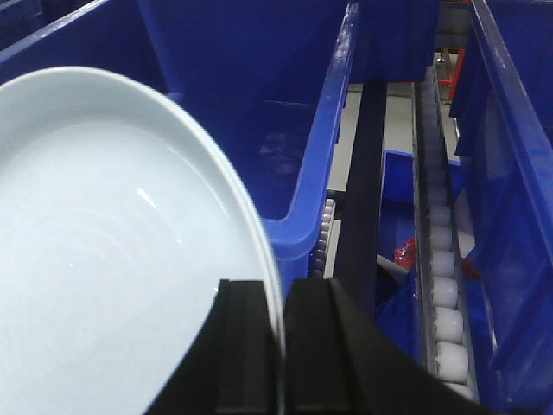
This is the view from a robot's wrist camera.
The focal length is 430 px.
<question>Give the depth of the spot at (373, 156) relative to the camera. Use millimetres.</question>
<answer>547 mm</answer>
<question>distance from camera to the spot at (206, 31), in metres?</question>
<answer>0.650 m</answer>
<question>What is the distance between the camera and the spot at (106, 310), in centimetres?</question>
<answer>15.5 cm</answer>
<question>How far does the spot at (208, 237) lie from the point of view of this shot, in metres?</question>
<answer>0.143 m</answer>
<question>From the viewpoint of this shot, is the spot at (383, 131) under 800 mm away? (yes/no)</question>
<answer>Yes</answer>
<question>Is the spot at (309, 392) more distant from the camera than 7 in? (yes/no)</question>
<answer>No</answer>
